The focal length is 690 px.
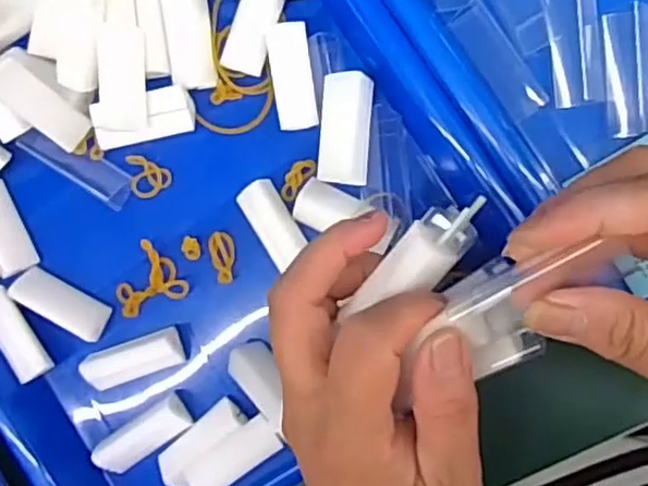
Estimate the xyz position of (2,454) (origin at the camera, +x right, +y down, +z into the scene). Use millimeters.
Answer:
(-148, 98, 317)

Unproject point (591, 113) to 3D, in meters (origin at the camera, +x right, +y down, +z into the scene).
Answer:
(0.115, -0.056, 0.301)

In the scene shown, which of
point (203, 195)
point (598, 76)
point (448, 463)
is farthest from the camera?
point (203, 195)

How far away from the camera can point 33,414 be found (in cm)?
32.7

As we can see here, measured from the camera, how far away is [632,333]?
0.19 metres

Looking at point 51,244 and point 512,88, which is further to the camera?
point 51,244

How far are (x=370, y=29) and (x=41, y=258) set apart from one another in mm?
192

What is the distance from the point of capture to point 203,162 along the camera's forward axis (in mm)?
328

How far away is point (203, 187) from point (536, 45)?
163 millimetres

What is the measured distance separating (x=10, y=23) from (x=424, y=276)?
0.23m

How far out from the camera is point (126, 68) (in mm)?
303

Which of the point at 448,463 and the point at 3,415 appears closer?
the point at 448,463

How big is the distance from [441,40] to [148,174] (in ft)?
0.49

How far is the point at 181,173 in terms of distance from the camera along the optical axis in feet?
1.08

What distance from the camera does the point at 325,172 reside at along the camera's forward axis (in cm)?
29.6

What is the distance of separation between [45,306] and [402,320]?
0.640 ft

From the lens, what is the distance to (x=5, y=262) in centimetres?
33.0

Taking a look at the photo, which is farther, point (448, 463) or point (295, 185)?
point (295, 185)

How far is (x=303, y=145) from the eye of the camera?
0.32 meters

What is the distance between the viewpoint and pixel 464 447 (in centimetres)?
21.9

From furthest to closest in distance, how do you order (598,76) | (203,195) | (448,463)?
1. (203,195)
2. (598,76)
3. (448,463)

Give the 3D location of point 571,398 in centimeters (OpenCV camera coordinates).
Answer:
(11.1, 6.9, 31.3)
